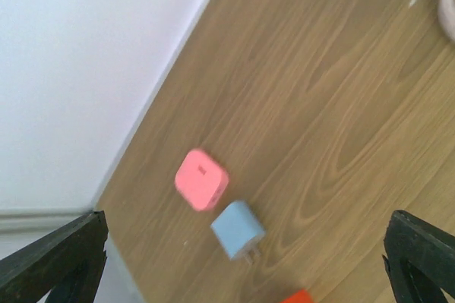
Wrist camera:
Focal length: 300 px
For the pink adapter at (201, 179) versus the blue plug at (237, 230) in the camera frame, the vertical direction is up.
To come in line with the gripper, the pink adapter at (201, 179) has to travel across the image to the right.
